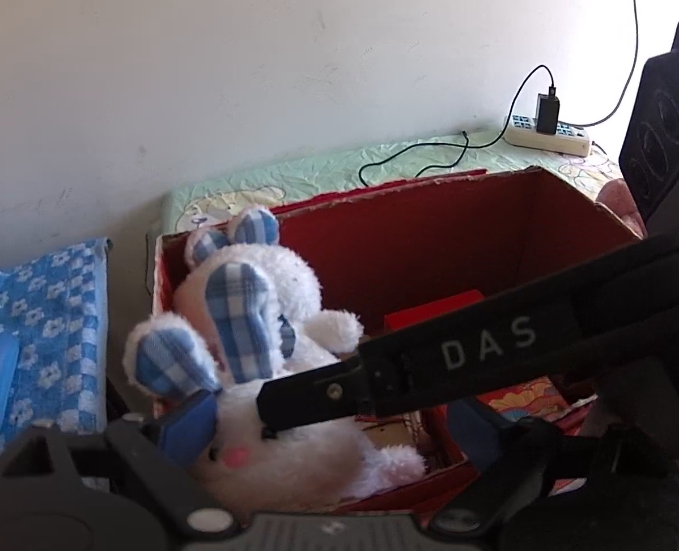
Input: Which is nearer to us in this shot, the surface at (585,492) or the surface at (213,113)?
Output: I'd say the surface at (585,492).
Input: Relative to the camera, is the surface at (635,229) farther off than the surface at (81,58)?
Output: No.
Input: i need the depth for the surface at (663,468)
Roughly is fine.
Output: Depth: 61 millimeters.
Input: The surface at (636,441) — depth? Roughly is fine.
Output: That's 71 millimeters.
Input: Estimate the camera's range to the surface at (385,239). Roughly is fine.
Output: That's 292 millimeters.
